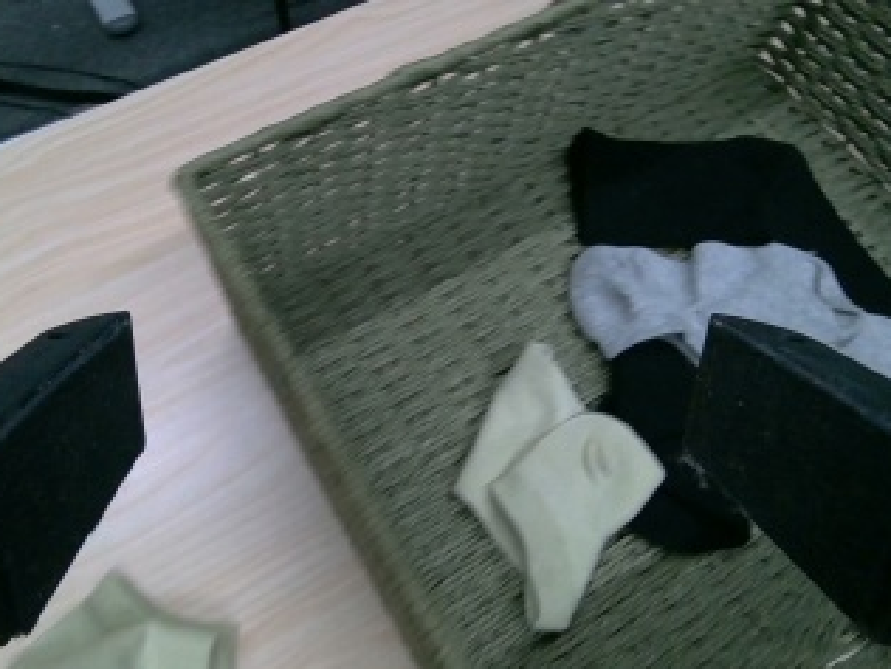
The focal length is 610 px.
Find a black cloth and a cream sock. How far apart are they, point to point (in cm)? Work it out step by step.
Black cloth: pixel (728, 190), depth ~ 35.2 cm
Cream sock: pixel (579, 484), depth ~ 27.7 cm
Gap across the image ~ 18.9 cm
Depth gap = 35.2 - 27.7 = 7.5 cm
Total distance = sqrt(gap across the image**2 + depth gap**2) = sqrt(18.9**2 + 7.5**2) = 20.3 cm
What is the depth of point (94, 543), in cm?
28.1
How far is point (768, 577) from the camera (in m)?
0.28
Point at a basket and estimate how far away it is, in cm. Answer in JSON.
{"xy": [384, 218], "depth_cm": 32.2}
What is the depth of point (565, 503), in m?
0.27
